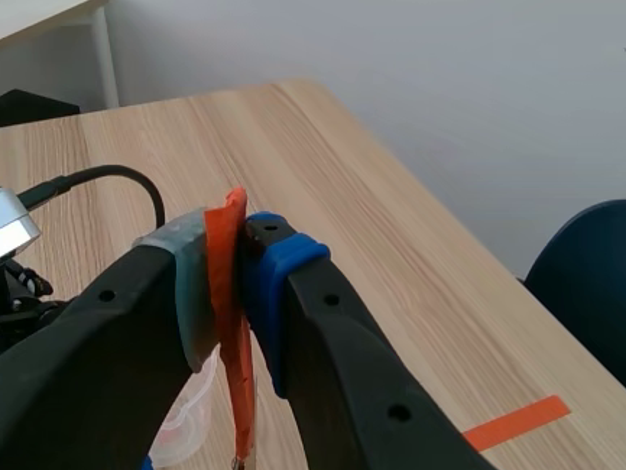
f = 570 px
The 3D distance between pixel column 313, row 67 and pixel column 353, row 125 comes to 35 cm.
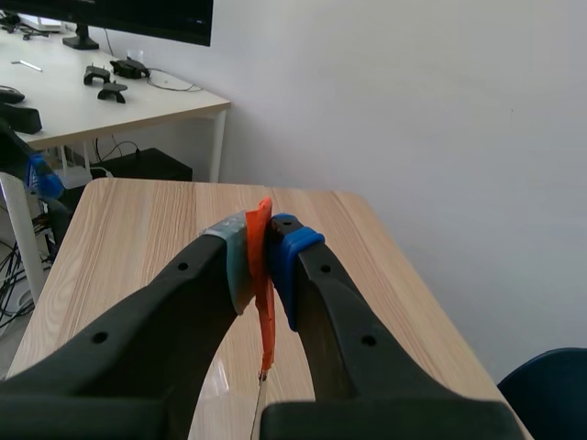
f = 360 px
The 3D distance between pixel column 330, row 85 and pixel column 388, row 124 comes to 20 cm.
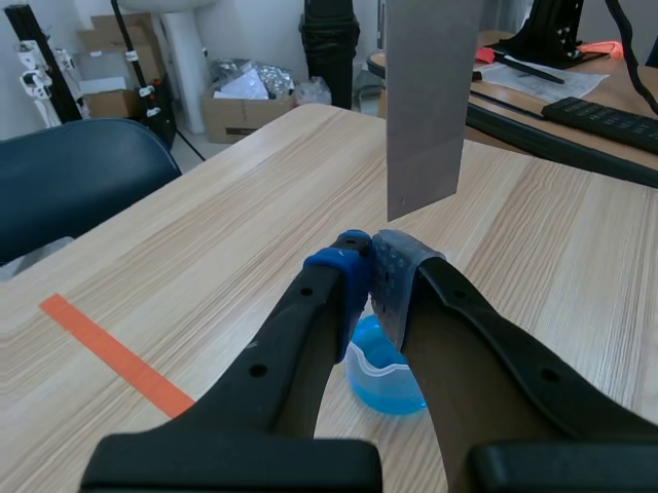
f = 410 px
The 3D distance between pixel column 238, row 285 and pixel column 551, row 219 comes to 36 cm.
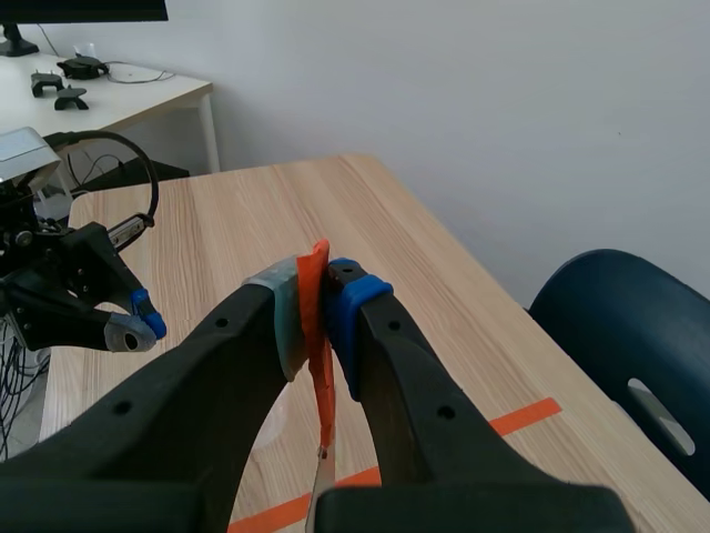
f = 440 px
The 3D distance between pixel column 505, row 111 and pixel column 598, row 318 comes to 56 cm.
